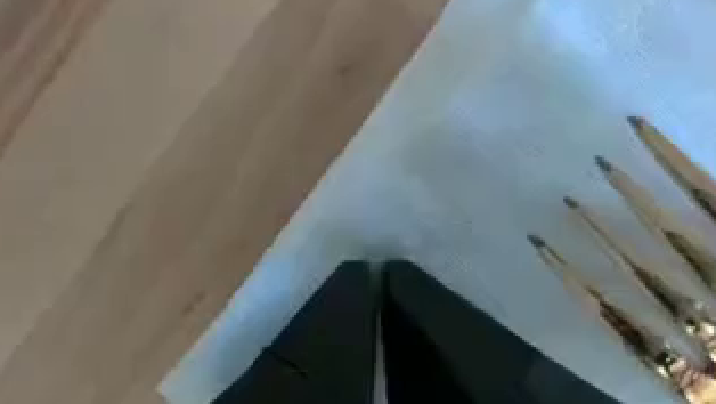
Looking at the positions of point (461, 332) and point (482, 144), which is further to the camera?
point (482, 144)

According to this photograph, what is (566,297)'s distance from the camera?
0.11m

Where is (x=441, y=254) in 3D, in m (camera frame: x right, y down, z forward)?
(0.012, 0.008, 0.115)

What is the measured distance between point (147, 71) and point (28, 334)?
0.05 meters

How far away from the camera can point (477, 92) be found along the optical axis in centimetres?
11.2

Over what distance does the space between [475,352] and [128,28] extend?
0.08 metres

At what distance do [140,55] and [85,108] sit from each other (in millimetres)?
13

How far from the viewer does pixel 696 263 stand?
4.44 inches

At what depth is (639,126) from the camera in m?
0.11

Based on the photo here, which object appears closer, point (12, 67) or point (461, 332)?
point (461, 332)

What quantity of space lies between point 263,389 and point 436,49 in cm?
6.5

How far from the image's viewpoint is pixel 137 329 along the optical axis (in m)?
0.12

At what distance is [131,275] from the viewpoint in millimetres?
122

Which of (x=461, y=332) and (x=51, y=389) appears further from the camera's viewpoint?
(x=51, y=389)

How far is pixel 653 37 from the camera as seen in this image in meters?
0.11

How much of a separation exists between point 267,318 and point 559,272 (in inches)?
1.81

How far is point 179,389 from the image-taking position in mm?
123

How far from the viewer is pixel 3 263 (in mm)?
123

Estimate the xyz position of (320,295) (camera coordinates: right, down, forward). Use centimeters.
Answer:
(-0.5, 1.2, 9.3)

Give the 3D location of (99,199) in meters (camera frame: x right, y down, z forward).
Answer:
(-0.044, 0.000, 0.122)

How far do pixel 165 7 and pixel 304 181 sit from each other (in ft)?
0.12
